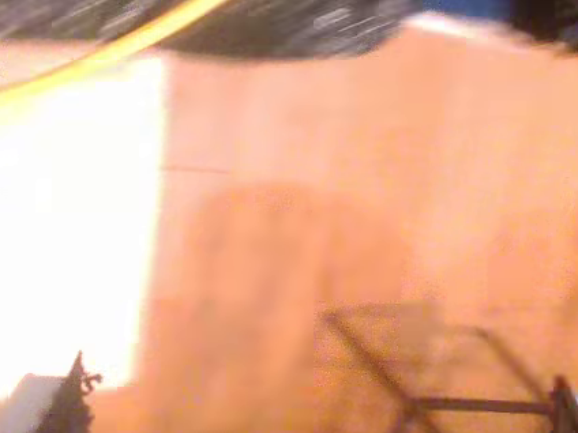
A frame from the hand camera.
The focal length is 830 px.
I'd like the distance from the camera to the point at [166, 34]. Approximately 26.4 cm.
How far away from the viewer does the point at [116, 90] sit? About 31.1 cm.
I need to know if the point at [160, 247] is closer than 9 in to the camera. no
